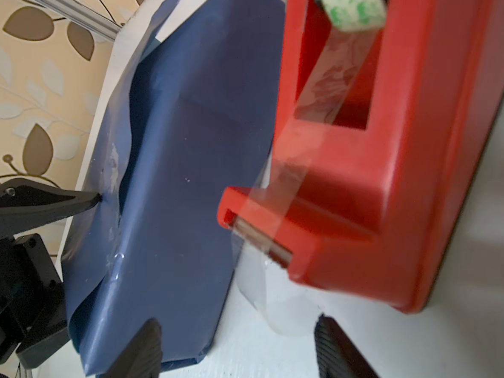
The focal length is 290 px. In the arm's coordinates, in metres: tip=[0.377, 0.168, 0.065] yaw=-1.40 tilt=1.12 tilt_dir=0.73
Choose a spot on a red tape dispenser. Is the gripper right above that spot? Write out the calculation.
Red tape dispenser: pixel (391, 94)
Spot straight below the gripper: (326, 329)
Offset right in the image ≈ 0.061 m
Offset up in the image ≈ 0.059 m
Image right, in the arm's axes = (cos(yaw), sin(yaw)) = (cos(-1.40), sin(-1.40)) = (0.170, -0.985)
Image up, in the arm's axes = (-sin(yaw), cos(yaw)) = (0.985, 0.170)
Move = offset right × image right + offset up × image up = 0.061 × (0.170, -0.985) + 0.059 × (0.985, 0.170) = (0.068, -0.050) m
Goal = tip + move = (0.377, 0.168) + (0.068, -0.050) = (0.445, 0.118) m
Length of the move = √(0.068² + (-0.050)²) = 0.084 m
Lined up (within 0.02 m)? 0.084 ≥ 0.02, so no
